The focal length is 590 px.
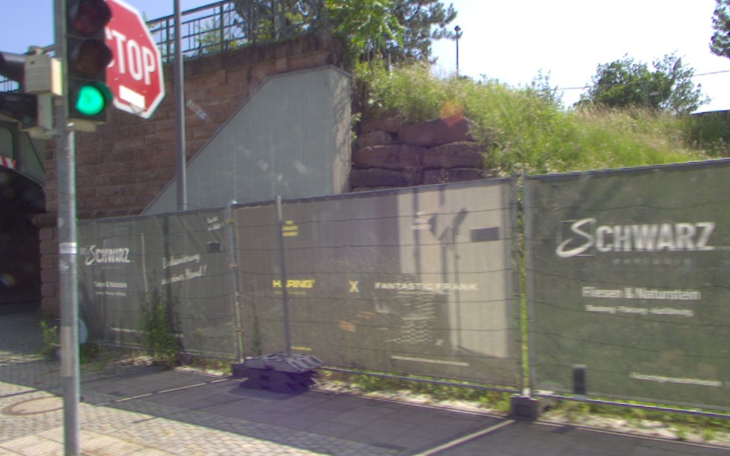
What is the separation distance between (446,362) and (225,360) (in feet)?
9.73

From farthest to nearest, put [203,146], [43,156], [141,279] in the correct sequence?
[43,156] → [203,146] → [141,279]

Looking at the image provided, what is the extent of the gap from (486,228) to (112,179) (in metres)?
11.9

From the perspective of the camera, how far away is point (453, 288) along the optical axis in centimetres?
533

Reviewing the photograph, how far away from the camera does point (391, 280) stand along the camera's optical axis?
568 centimetres

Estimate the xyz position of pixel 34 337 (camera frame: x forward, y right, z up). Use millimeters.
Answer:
(11059, -6267, -1997)

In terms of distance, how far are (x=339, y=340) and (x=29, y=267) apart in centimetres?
3257

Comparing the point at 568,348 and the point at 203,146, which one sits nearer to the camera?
the point at 568,348

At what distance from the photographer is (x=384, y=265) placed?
5.71m

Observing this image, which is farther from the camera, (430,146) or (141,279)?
(430,146)

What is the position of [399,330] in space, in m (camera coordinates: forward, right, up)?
(5.66, 0.33, -0.95)

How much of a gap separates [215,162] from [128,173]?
2998 millimetres

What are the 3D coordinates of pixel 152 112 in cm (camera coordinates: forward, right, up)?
(499, -177, 92)

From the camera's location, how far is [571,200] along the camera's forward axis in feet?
15.5

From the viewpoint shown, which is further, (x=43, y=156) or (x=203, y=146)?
(x=43, y=156)

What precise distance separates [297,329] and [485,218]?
2531 mm

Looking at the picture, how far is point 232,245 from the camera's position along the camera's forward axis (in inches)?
274

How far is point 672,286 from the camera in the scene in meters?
4.30

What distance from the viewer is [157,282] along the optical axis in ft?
26.0

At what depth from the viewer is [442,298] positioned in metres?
5.37

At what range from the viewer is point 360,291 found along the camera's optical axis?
5.93m

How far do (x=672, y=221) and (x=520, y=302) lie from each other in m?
1.32

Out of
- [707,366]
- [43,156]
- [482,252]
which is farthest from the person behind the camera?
[43,156]
